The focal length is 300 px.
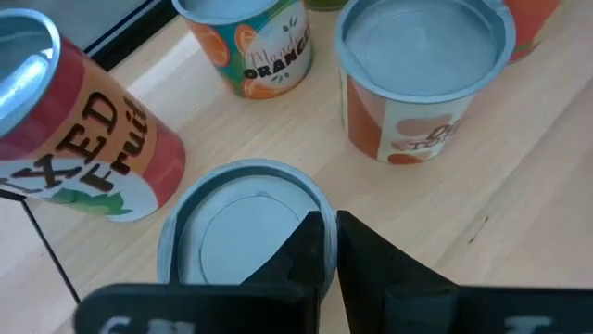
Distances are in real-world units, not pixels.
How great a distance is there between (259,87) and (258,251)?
98mm

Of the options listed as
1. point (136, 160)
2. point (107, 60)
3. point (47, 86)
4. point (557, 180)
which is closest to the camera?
point (47, 86)

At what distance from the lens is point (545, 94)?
15.7 centimetres

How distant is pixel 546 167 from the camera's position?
0.611 ft

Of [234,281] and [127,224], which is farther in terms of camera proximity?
[127,224]

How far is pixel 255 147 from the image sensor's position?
0.561 ft

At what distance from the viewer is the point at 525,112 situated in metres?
0.155

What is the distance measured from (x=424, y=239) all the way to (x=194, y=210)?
0.104m

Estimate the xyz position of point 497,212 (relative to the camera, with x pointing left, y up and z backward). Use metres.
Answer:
(-0.120, -0.026, -0.180)

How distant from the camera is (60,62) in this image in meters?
0.096

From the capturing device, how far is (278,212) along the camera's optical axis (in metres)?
0.114

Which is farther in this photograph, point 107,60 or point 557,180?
point 107,60

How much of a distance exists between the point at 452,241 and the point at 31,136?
0.169 m

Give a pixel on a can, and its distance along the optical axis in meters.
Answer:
(243, 223), 0.114 meters

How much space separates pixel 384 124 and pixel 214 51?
0.092 meters

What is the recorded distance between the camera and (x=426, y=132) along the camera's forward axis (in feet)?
0.407

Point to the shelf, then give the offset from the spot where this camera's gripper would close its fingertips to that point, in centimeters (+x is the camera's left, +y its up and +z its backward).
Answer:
(519, 186), offset (-12.6, 0.9, -7.5)

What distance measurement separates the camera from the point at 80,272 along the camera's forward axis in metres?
0.153

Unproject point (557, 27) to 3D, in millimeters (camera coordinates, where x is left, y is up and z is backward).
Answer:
(-147, 81, -169)
